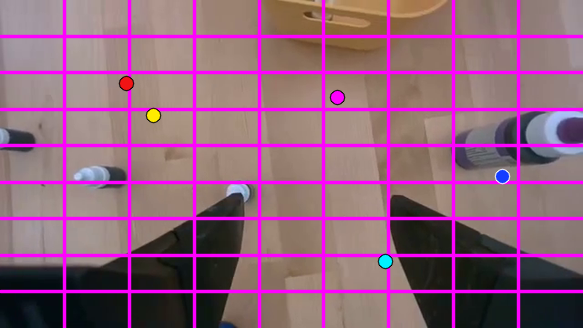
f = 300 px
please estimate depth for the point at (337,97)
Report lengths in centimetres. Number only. 26.8
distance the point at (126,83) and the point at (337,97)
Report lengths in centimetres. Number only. 19.4
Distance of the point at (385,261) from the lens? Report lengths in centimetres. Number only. 25.7
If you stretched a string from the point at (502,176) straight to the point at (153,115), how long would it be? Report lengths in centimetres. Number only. 31.9
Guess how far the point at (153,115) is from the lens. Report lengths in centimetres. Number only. 26.9
